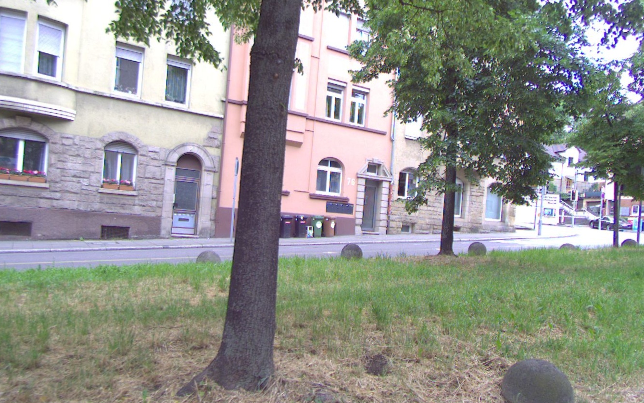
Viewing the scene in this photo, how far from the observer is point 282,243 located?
16392 mm

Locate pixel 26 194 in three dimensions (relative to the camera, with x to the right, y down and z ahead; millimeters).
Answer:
(-9707, -227, 15047)

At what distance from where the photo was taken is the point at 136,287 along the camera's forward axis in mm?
5987

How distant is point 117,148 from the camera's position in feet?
55.5

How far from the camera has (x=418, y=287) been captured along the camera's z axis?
671 cm

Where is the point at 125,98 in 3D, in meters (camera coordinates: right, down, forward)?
(-7.07, -3.55, 16.76)

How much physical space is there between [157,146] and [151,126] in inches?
27.9

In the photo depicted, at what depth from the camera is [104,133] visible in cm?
1631

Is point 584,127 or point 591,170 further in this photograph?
point 584,127

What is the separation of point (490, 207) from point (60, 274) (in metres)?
26.6

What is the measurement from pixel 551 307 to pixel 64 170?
15.3 meters

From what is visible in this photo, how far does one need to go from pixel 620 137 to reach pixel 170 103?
50.6 feet

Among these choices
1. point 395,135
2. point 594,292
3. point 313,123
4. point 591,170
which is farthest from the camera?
point 395,135

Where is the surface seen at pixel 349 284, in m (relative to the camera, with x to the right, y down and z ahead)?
(0.38, 1.10, 6.53)

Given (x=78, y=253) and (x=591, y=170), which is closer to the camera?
(x=78, y=253)

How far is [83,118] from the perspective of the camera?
1599 cm

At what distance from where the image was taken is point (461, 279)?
7.57 m

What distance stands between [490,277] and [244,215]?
18.7 feet

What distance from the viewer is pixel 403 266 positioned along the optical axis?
8429 mm

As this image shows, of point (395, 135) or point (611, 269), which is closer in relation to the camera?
point (611, 269)

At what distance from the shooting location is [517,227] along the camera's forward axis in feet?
94.9

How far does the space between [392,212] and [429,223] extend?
249 cm

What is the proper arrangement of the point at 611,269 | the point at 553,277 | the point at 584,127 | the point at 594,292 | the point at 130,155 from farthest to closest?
the point at 130,155 > the point at 584,127 > the point at 611,269 > the point at 553,277 > the point at 594,292
